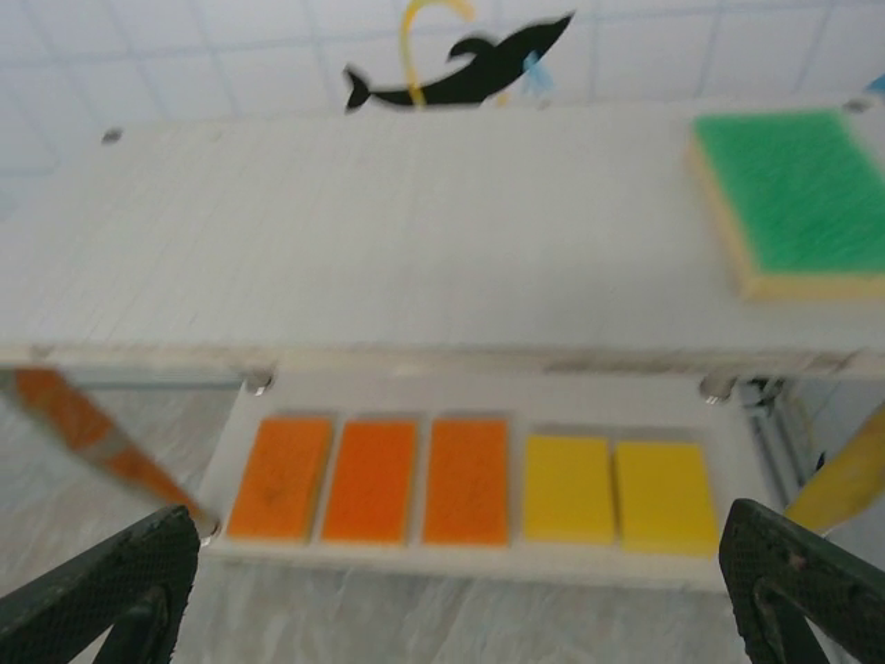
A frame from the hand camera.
fingertips to the green sponge seen at [794, 187], forward component along the gripper's axis only, in cm? Number only. 16.8
Relative to the gripper, where exactly is the top board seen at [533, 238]: left/right, above/below, ahead/behind, in cm? Number only. Use signs: + is right and down and forward. +3.6, -0.1, +17.8
how far till the fingertips are even with the yellow sponge seen at [665, 501]
(in cm) Number only. 25.8
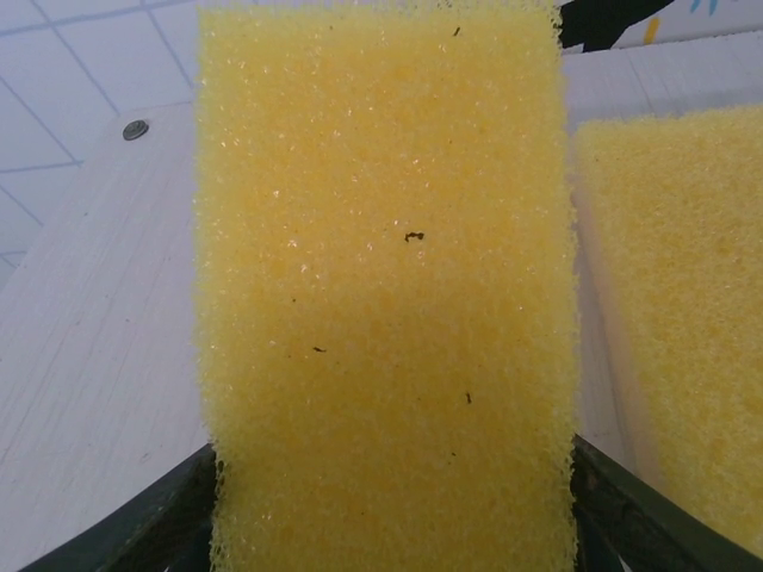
Relative to the gripper, where exactly is the yellow sponge seen at [388, 315]: left/right, above/below, ahead/behind, in cm? Number only. Count right and down and forward as positive. -0.2, -3.8, -0.9
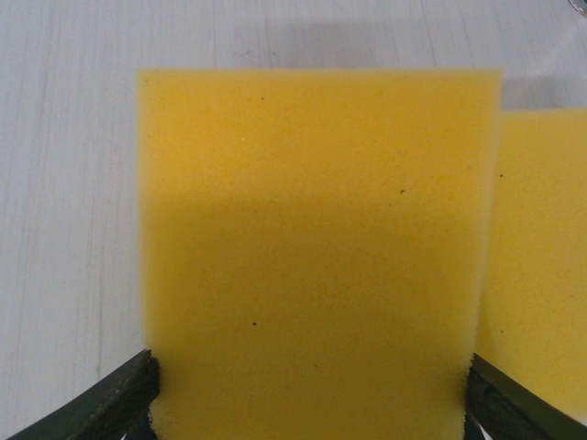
Relative to the gripper, where exactly is the yellow sponge seen at [315, 202]: left/right, above/below, ahead/behind, in cm? Number only. Positive means right and down and forward. +0.1, -4.6, -0.7
